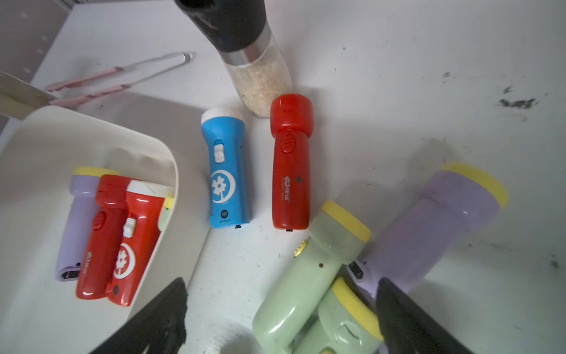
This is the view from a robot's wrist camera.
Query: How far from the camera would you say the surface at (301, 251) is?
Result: 167 millimetres
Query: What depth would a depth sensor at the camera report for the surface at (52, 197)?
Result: 278 millimetres
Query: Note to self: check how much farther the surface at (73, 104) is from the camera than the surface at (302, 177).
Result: 155 millimetres
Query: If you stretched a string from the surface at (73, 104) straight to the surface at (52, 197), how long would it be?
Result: 156 millimetres
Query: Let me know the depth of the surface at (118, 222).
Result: 216 millimetres
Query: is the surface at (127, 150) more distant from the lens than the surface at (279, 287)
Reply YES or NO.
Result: YES
